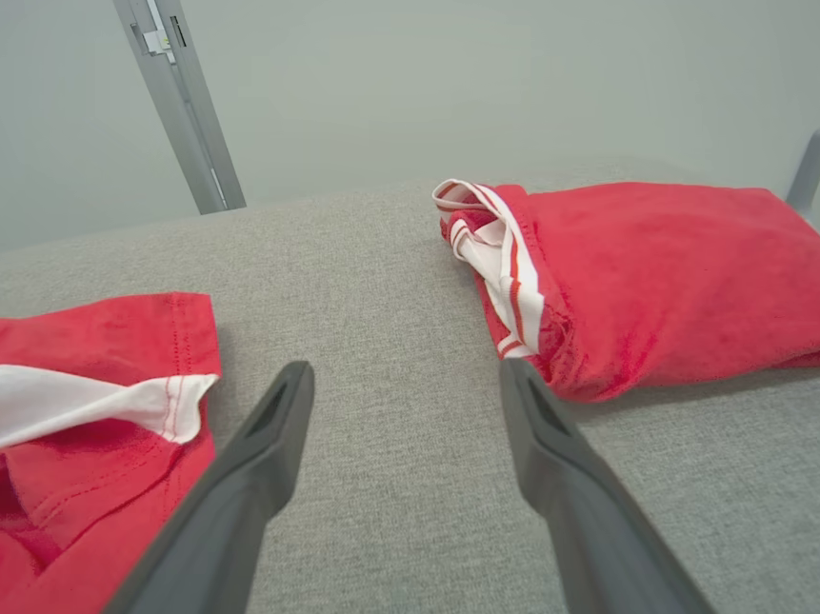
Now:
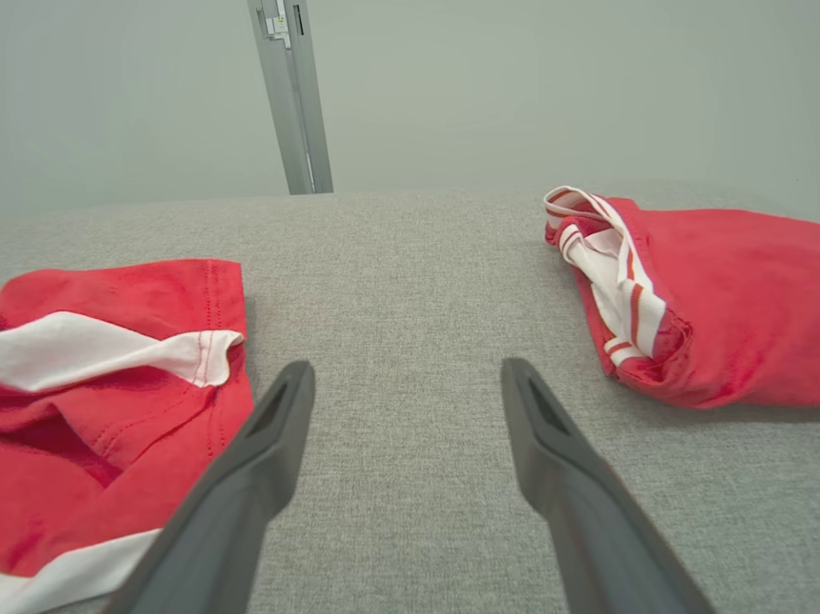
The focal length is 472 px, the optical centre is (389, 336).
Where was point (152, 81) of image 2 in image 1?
[30, 112]
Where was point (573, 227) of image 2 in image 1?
[461, 222]
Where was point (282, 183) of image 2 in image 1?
[189, 203]
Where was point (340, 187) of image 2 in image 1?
[252, 199]
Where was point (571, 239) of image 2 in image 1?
[460, 235]
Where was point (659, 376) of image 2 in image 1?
[547, 375]
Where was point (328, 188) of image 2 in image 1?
[239, 202]
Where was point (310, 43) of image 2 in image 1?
[194, 53]
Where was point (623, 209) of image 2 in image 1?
[509, 197]
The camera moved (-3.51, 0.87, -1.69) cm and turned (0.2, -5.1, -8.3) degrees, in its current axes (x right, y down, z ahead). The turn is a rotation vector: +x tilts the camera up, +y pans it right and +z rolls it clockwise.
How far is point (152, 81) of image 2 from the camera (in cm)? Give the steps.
Match in image 1: (30, 112)
Lens distortion: too large to triangulate
Depth by eye ≈ 67.4 cm
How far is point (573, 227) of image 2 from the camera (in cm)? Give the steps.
Match in image 1: (461, 222)
Lens distortion: small
Corrected for the turn = (461, 222) rotated by (-0.2, 5.1, 8.3) degrees = (521, 236)
Shift in x = 521 − 573 = -52 px
Pixels from centre = 521 − 389 = 132 px
Depth = (focal length × move right − pixels from centre × move ahead) ÷ shift = (472 × (-3.51) − 132 × (-1.69)) ÷ (-52) = (-1656.72 − (-223.08)) ÷ (-52) = -1433.64 ÷ (-52) = 27.6 cm
